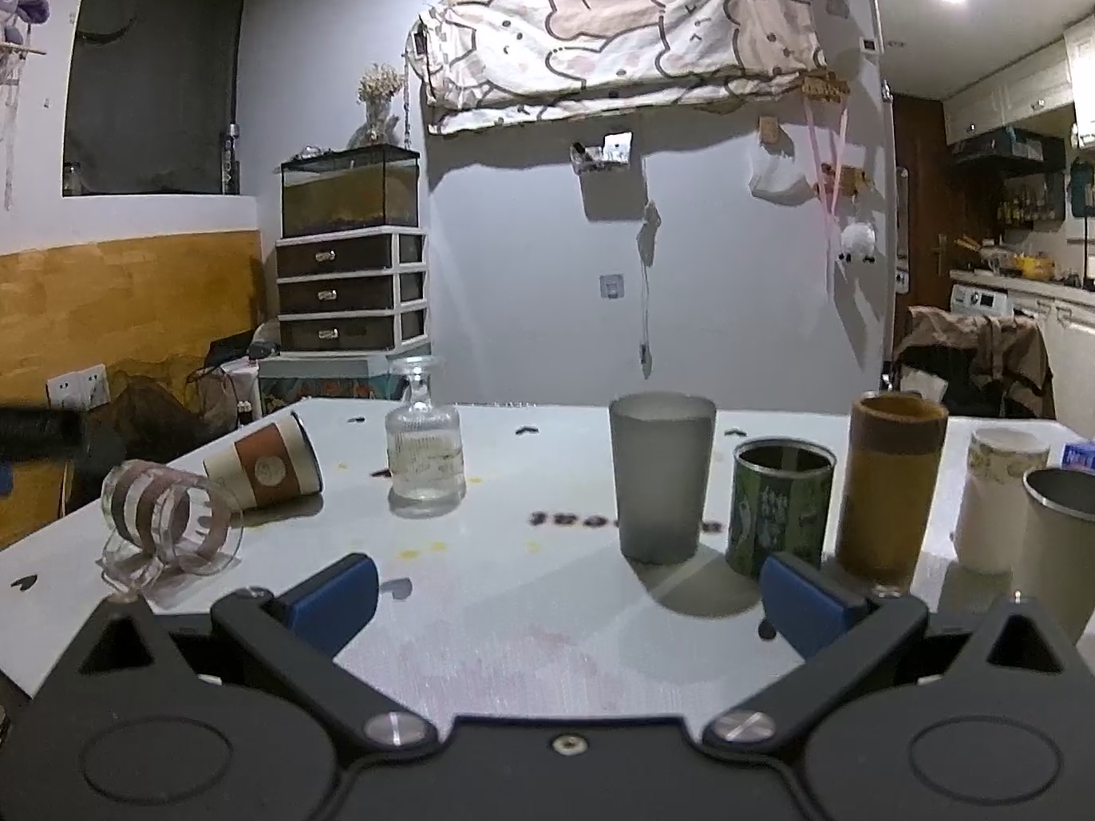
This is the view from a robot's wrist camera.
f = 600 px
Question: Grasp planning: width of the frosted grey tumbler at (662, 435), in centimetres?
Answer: About 6.5 cm across.

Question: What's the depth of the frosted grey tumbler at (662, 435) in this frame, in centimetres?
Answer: 38.4 cm, roughly.

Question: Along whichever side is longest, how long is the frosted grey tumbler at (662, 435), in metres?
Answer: I make the frosted grey tumbler at (662, 435) about 0.125 m.

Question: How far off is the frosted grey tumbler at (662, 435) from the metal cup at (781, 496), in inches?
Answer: Around 3.5 in, point to point.

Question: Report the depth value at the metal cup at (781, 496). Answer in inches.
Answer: Its depth is about 14.5 in.

